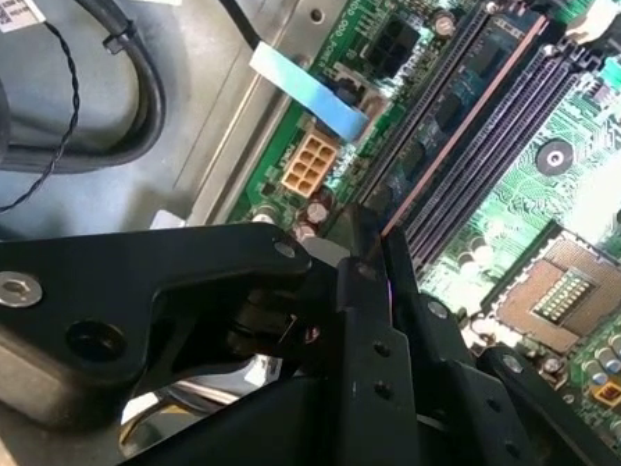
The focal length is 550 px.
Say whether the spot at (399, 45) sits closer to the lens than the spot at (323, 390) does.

No.

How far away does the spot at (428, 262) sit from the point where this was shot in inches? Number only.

7.3

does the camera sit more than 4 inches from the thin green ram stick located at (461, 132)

Yes.

